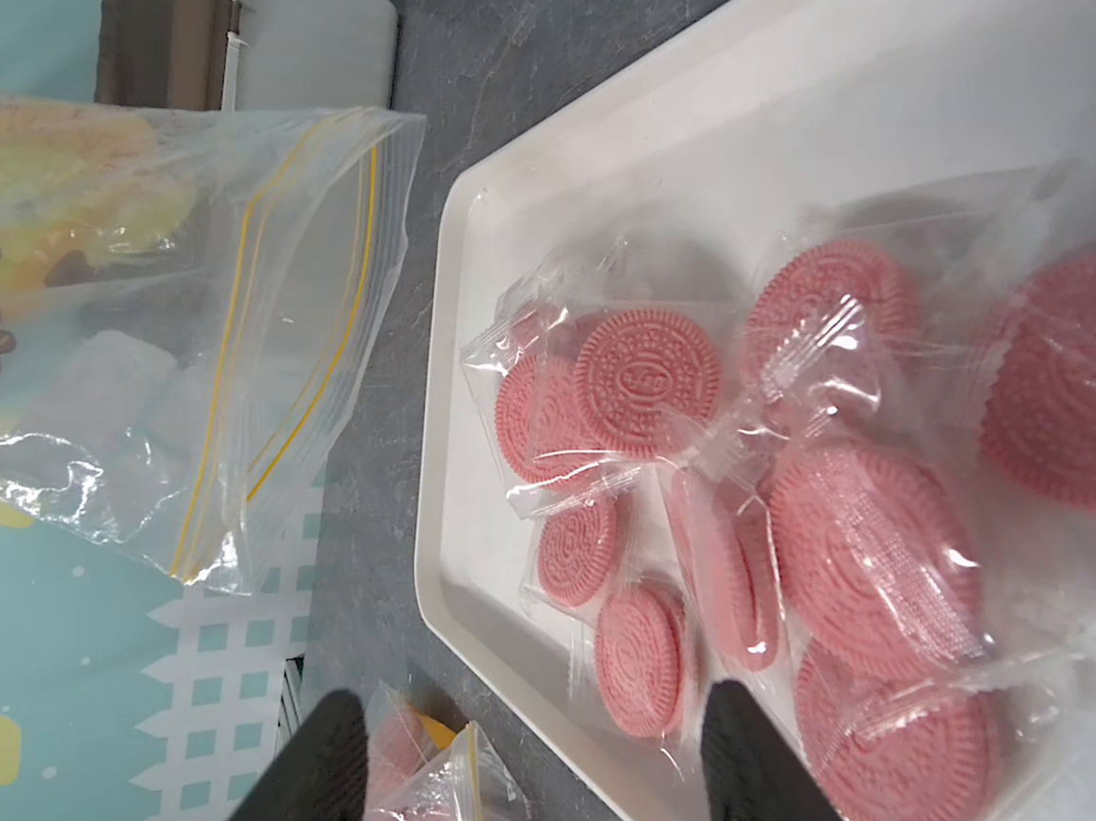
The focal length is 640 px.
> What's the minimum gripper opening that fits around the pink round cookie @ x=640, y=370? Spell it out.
forty-three millimetres
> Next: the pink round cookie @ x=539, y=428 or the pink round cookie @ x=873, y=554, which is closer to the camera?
the pink round cookie @ x=873, y=554
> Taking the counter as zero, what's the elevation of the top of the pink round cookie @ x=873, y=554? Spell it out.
thirty-five millimetres
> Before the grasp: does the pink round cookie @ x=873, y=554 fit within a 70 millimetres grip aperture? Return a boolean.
true
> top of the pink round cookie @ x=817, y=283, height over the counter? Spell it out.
thirty-one millimetres
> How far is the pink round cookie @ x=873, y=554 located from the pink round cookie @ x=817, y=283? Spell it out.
fifty-seven millimetres
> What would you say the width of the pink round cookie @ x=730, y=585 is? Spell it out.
twenty millimetres
